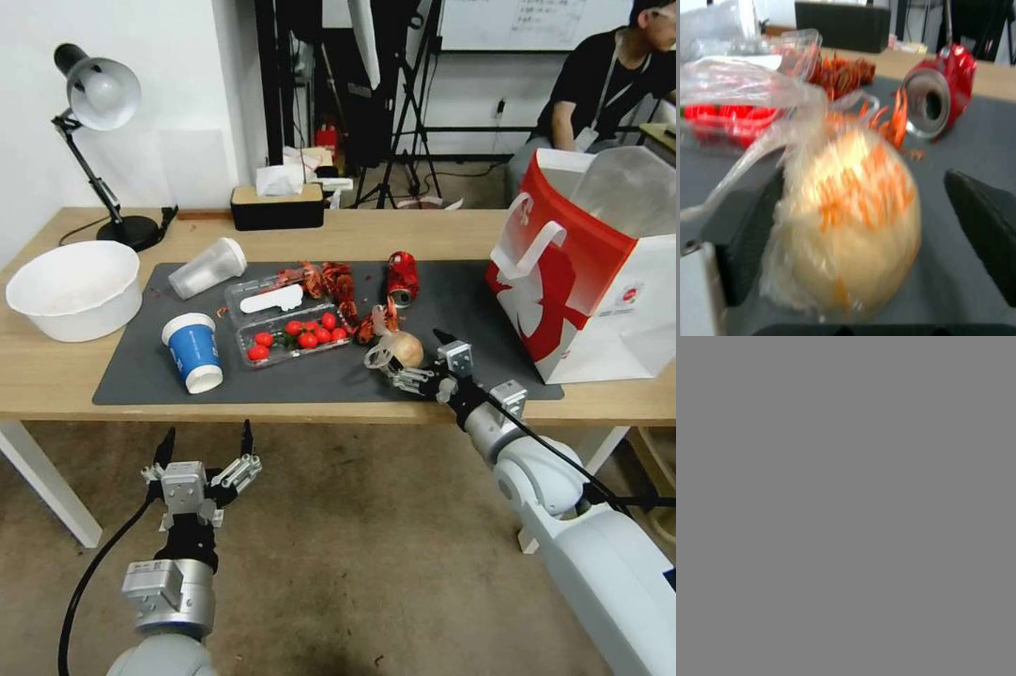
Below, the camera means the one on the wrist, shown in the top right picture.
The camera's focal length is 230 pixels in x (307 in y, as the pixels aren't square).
Query: Of the spot at (853, 55) and the spot at (934, 217), which has the smaller depth? Tell me briefly.
Result: The spot at (934, 217), by the look of it.
Query: Give me the range from the camera to the spot at (961, 252). No need to be exact. Tell me briefly.
Result: The spot at (961, 252) sits about 5 in away.
Query: How far away from the viewer does the spot at (949, 62) sit? No need to be exact. Tell me briefly.
Result: I'd estimate 11 in.
